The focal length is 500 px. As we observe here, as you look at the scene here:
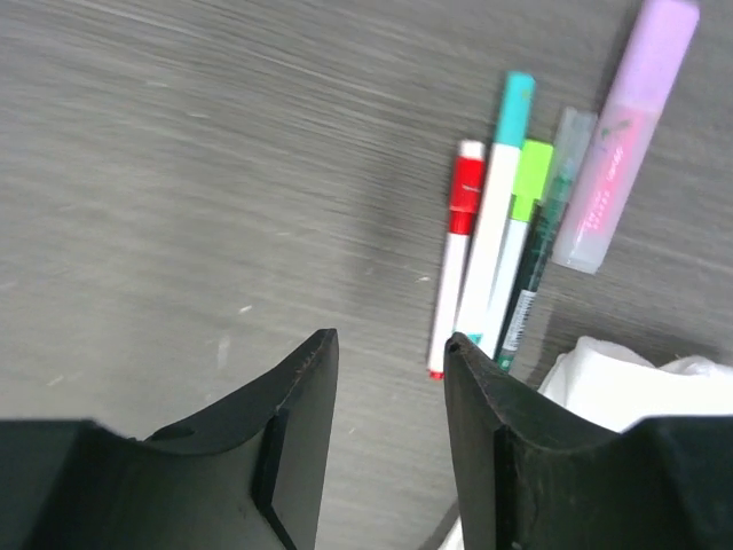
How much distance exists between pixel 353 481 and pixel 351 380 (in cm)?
5.7

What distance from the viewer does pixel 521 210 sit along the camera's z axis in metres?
0.22

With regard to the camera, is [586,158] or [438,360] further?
[438,360]

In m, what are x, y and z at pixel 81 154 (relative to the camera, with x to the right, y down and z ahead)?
(-0.127, -0.054, 0.230)

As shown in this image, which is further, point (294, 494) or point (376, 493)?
point (376, 493)

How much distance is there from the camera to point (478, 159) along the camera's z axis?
0.21 meters

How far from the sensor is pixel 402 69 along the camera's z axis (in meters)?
0.22

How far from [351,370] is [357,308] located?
0.03 meters

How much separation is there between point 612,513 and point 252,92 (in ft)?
0.72

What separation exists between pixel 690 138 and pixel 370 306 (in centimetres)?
16.7

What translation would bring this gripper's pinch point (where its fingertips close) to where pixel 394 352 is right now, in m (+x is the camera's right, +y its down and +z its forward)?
(0.008, 0.018, 0.094)

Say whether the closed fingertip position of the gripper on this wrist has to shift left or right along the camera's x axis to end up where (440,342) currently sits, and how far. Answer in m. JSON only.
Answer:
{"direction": "right", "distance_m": 0.029}

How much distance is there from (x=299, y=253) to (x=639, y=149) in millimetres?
157

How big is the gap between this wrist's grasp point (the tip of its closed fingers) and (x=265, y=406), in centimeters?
6.5

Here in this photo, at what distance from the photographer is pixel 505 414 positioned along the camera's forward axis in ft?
0.26

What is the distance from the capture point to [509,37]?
0.698ft

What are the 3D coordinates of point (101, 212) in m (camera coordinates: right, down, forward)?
(-0.122, -0.029, 0.235)

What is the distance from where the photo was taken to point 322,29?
0.707 feet

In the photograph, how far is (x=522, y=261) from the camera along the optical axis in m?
0.22

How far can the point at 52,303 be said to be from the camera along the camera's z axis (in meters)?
0.24

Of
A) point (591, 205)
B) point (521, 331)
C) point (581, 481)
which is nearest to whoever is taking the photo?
point (581, 481)

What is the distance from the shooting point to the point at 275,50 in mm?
218

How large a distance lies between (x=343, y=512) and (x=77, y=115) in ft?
0.76

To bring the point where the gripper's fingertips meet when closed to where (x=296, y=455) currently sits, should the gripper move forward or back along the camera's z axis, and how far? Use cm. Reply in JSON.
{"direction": "back", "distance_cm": 5.8}

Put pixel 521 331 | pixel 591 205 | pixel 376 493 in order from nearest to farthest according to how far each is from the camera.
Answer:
1. pixel 591 205
2. pixel 521 331
3. pixel 376 493

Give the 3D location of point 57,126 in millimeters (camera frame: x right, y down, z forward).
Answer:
(-137, -66, 228)
